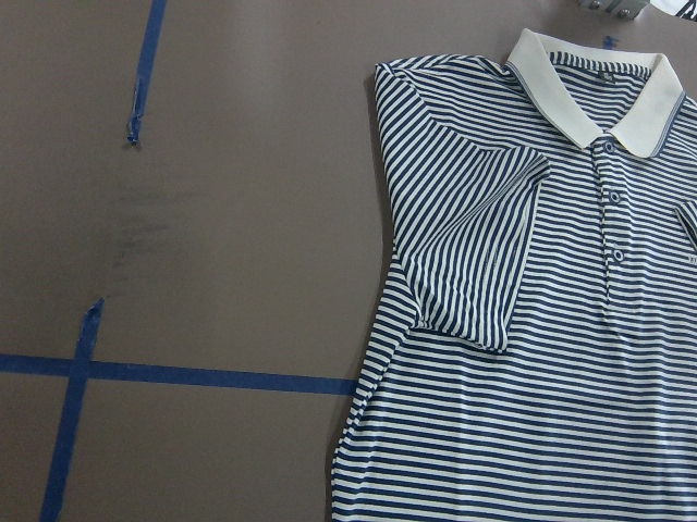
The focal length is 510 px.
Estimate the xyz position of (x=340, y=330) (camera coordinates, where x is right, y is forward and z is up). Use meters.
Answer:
(-0.006, 0.340, -0.045)

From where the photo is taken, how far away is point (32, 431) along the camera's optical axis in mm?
280

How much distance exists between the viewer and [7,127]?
32.5 centimetres

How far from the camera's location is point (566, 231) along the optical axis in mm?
407

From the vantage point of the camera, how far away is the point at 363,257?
0.360m

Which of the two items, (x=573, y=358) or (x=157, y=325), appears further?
(x=573, y=358)

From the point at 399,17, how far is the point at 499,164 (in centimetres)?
15.7

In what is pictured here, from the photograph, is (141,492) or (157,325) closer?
(141,492)

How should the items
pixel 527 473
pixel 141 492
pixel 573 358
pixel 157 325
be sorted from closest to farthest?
pixel 141 492 < pixel 157 325 < pixel 527 473 < pixel 573 358

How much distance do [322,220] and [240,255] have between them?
0.209ft

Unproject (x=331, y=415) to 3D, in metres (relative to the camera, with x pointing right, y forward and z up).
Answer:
(-0.011, 0.322, -0.097)

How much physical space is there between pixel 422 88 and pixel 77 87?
25.4cm

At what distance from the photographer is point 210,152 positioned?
0.353m

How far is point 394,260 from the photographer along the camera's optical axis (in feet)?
1.181

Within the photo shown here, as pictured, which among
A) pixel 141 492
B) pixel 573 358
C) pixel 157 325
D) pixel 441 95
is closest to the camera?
pixel 141 492

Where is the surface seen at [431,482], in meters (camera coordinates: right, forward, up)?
(0.052, 0.320, -0.138)

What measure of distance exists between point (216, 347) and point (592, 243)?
302mm

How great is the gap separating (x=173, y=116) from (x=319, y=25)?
0.144 m

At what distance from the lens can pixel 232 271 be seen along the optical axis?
13.10 inches

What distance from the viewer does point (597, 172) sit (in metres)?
0.431

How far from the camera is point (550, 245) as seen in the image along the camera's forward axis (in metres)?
0.397

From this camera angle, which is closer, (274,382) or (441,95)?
(274,382)
